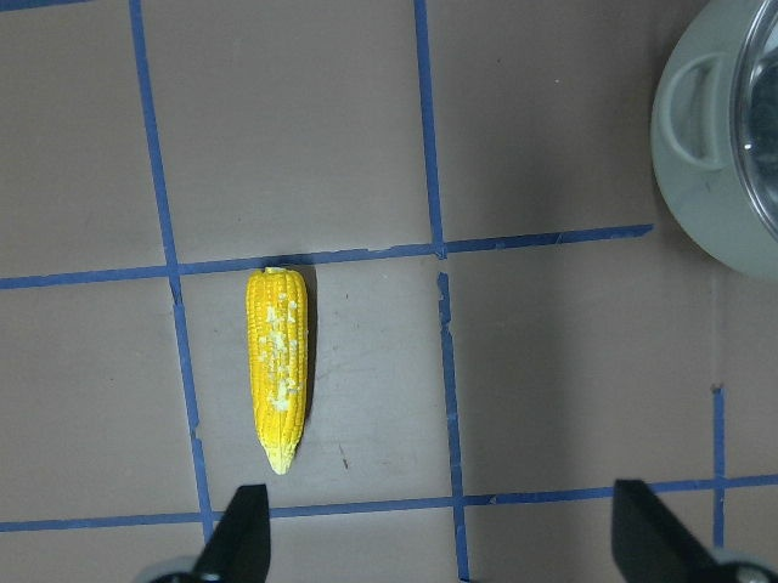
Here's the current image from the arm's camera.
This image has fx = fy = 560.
(1) From the wrist camera view, how far is the lid from the fingertips, in centimetres? No need to be exact. Number only.
Solution: 34
(2) Left/right offset of the corn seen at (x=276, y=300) with respect to the end effector, in centimetres? No need to be exact. Number only. Use signs: + is right.
Solution: -11
(3) What advance is still needed to bring the fingertips level with the corn, in centimetres? No need to be exact. Number only.
Solution: 30
